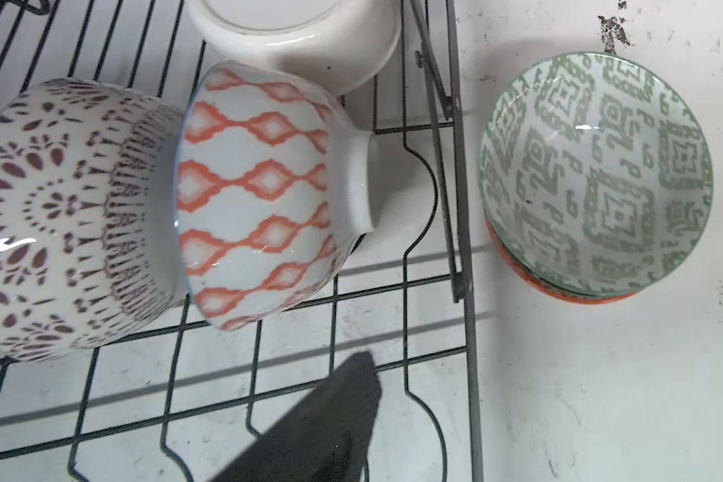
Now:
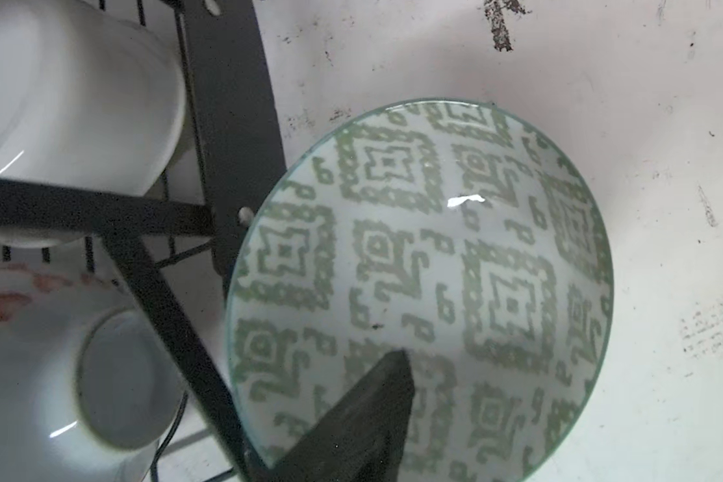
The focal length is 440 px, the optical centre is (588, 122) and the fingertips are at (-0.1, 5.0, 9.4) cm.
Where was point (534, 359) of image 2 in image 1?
[637, 247]
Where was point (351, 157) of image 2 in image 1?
[551, 78]
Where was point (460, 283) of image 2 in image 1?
[583, 193]
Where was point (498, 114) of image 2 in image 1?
[649, 75]
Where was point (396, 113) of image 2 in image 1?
[589, 58]
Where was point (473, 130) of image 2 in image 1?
[626, 84]
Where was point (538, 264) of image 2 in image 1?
[642, 191]
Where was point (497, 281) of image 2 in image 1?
[609, 199]
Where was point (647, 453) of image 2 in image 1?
[684, 372]
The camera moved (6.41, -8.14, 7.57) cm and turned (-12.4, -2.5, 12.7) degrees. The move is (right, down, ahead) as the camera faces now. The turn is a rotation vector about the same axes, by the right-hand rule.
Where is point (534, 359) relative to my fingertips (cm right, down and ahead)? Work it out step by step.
Match in image 1: (637, 247)
Lens distortion: small
With the camera's turn undone = (637, 247) rotated by (12.4, 2.5, -12.7) degrees = (670, 134)
Disparity in y = 134 - 359 = -225 px
Pixels from centre = 134 - 122 = 12 px
Depth = (focal length · move down - pixels from centre · move ahead) / disparity = (440 · (-8.14) - 12 · 7.57) / (-225) = (-3581.6 - 90.84) / (-225) = -3672.44 / (-225) = 16.3 cm
Right of the camera ≈ -2.0 cm
Down from the camera ≈ 8.2 cm
From the fingertips = (right, down, depth) - fingertips = (-2.0, 8.2, 16.3) - (-0.1, 5.0, 9.4) = (-1.9, 3.2, 6.9) cm
If I closed now, would that point be between the fingertips? no
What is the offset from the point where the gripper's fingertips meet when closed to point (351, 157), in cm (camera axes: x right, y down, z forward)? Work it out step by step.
Match in image 1: (551, 78)
Lens distortion: small
With the camera's turn undone = (551, 78) rotated by (12.4, 2.5, -12.7) degrees = (549, -13)
Disparity in x = 549 - 351 = 198 px
Pixels from centre = 549 - 588 = -39 px
Depth = (focal length · move right - pixels from centre · move ahead) / disparity = (440 · 6.41 - (-39) · 7.57) / 198 = (2820.4 - (-295.23)) / 198 = 3115.63 / 198 = 15.7 cm
Right of the camera = (x - centre x) · depth / focal length = (351 - 588) · 15.7 / 440 = -8.5 cm
Down from the camera = (y - centre y) · depth / focal length = (157 - 122) · 15.7 / 440 = 1.2 cm
From the fingertips = (right, down, depth) - fingertips = (-8.5, 1.2, 15.7) - (-0.1, 5.0, 9.4) = (-8.4, -3.8, 6.3) cm
If I closed now, would that point be between the fingertips? no
